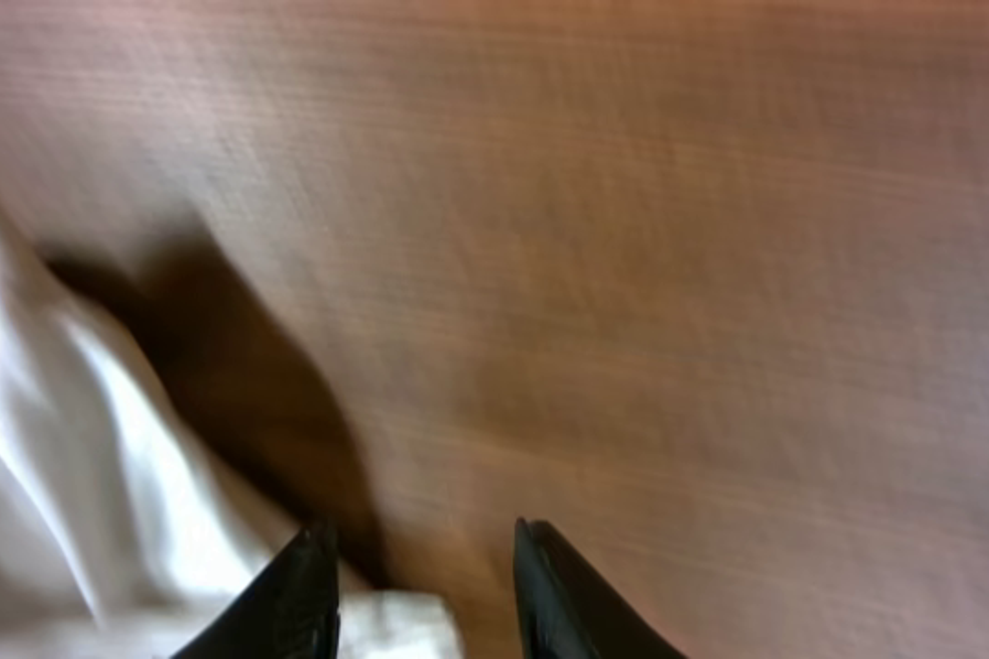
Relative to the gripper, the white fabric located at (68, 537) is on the left.
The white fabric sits 14 cm from the camera.
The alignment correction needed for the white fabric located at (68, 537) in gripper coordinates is 9 cm left and 3 cm down.
